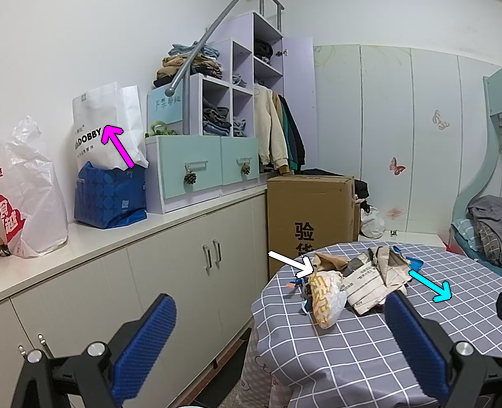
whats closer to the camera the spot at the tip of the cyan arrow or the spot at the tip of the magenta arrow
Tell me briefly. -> Closer: the spot at the tip of the cyan arrow
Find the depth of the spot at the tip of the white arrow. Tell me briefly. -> About 553 mm.
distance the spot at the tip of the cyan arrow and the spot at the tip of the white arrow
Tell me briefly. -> Approximately 315 mm.
